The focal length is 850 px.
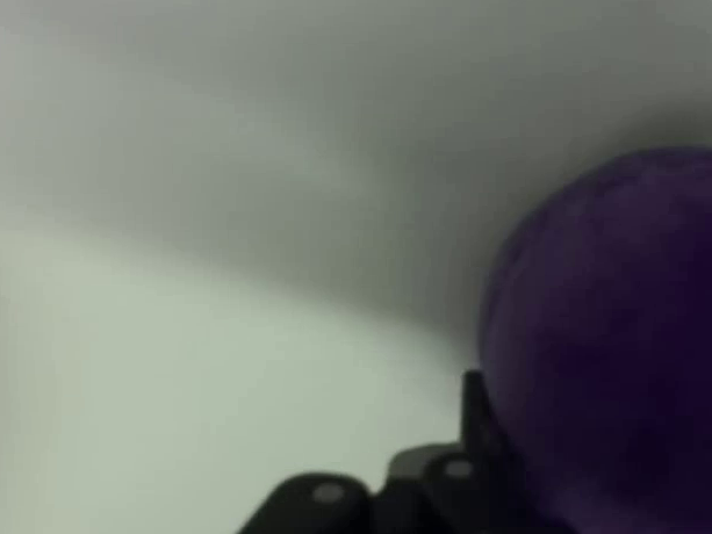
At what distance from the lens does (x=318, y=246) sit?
0.559ft

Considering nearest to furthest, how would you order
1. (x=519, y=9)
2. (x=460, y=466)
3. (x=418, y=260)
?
1. (x=460, y=466)
2. (x=519, y=9)
3. (x=418, y=260)

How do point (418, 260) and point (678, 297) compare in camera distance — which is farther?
point (418, 260)

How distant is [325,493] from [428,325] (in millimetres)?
67

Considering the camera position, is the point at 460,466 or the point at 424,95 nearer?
the point at 460,466

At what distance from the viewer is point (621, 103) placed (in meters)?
0.16

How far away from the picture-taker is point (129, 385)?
18.5 centimetres

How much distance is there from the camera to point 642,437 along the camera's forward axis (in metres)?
0.12

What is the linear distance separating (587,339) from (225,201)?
7.5cm

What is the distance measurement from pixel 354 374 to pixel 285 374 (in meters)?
0.01

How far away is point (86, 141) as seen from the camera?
0.533 feet

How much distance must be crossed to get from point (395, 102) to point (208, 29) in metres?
0.03

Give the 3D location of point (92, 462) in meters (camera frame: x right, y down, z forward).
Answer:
(-0.057, 0.043, 0.195)

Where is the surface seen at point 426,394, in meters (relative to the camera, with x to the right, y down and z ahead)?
(0.016, 0.028, 0.185)

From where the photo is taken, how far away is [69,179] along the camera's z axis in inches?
6.53

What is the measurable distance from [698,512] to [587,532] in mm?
17

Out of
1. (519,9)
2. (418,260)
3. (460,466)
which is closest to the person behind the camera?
(460,466)

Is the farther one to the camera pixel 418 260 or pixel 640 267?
pixel 418 260

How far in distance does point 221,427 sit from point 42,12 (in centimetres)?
8.8

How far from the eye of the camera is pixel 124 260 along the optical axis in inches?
6.80

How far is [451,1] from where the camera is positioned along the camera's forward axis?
5.89 inches

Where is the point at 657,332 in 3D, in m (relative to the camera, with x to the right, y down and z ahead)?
(0.046, 0.010, 0.125)

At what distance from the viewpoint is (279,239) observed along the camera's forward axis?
0.17 meters
